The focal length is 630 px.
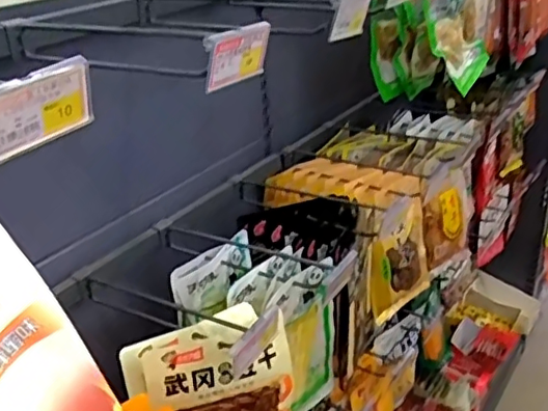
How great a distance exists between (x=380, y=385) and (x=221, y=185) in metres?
0.444

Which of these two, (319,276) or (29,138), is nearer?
(29,138)

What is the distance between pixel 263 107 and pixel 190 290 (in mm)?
364

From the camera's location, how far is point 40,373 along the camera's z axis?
10.71 inches

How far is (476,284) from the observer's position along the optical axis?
1868 millimetres

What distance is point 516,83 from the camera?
4.554 feet

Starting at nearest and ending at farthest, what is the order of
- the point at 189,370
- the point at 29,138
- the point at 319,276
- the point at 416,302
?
the point at 29,138 → the point at 189,370 → the point at 319,276 → the point at 416,302

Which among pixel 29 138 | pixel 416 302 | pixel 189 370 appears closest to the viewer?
pixel 29 138

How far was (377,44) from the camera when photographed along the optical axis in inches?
40.41

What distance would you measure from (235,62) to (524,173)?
125.1 centimetres

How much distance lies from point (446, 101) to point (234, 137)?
634mm

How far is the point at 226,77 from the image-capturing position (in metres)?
0.505

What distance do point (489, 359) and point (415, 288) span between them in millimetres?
649

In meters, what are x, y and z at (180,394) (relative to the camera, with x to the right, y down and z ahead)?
(-0.105, 0.212, 0.698)

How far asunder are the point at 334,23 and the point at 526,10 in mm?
862

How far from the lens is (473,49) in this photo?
40.34 inches

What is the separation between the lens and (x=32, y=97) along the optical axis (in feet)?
1.204

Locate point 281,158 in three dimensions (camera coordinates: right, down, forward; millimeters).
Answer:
(14, -82, 1091)

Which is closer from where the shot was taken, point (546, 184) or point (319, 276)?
point (319, 276)

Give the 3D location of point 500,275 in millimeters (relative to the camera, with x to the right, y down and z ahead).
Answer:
(679, 210, 1875)

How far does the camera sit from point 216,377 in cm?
70.2

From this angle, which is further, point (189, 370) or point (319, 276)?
point (319, 276)

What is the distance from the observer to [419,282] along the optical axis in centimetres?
114.5
